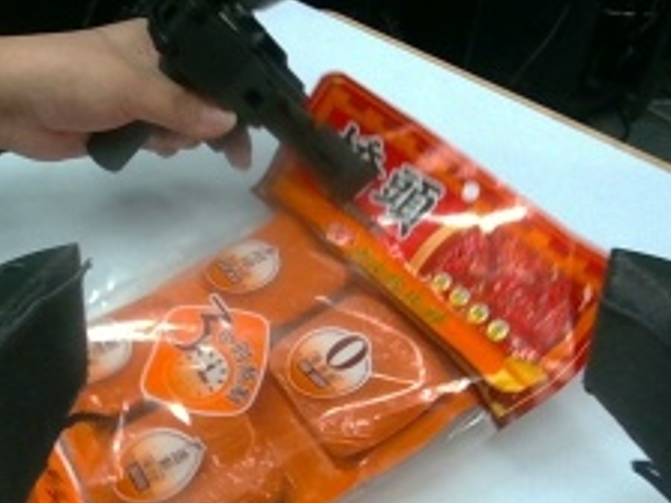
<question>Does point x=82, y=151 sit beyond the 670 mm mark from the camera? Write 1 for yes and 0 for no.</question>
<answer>0</answer>
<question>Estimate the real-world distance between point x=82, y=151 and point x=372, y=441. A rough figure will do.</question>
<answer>22 cm</answer>
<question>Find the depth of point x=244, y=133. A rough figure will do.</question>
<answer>36 cm</answer>
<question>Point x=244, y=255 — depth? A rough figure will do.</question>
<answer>33 cm</answer>
